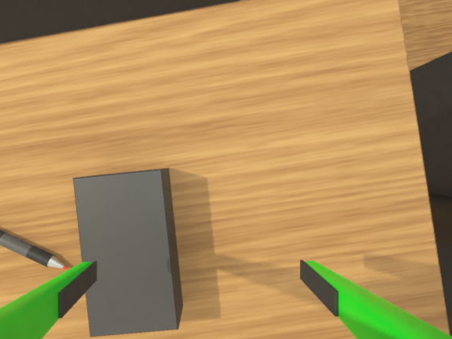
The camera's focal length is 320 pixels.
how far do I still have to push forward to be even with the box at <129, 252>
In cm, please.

Approx. 4.4 cm.

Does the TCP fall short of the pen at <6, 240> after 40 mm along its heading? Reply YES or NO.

YES.

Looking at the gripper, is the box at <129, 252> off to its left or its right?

Left.

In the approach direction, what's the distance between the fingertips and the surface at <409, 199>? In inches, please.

Approx. 2.8 in.

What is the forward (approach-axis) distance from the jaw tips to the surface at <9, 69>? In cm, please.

Approx. 8.0 cm.

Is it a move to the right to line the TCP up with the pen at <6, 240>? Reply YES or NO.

NO.

